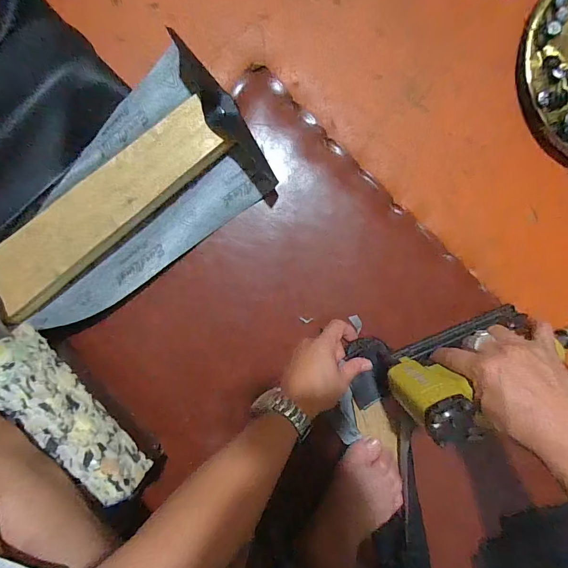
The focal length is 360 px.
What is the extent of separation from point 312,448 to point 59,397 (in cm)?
33.9

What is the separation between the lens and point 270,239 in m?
0.49

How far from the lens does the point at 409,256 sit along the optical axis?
50.6 cm

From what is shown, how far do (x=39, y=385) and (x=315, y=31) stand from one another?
515mm

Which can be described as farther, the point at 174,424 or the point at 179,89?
the point at 174,424

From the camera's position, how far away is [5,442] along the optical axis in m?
0.33

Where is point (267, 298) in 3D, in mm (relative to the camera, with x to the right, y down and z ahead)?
(-24, 21, 497)

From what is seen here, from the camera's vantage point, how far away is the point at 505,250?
0.51 m

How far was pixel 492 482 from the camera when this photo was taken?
0.52 m

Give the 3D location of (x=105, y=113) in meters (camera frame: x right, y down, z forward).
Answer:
(-0.216, -0.204, 0.447)

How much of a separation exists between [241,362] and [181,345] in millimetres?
90

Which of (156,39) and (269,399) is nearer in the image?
(269,399)

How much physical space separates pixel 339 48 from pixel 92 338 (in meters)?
0.49

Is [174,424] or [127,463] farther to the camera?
[174,424]

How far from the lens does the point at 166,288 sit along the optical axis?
19.19 inches

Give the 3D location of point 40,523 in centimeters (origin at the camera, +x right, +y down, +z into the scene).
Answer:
(-21.5, 21.1, 30.1)

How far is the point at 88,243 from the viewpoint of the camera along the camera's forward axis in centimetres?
43.5

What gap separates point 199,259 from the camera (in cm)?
48.3

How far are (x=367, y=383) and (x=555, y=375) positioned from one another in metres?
0.21

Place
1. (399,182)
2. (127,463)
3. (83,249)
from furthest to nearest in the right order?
(399,182) → (83,249) → (127,463)

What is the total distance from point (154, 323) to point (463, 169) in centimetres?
46.3

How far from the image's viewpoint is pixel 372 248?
50.0 cm

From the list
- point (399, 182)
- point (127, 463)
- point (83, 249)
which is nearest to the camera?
point (127, 463)
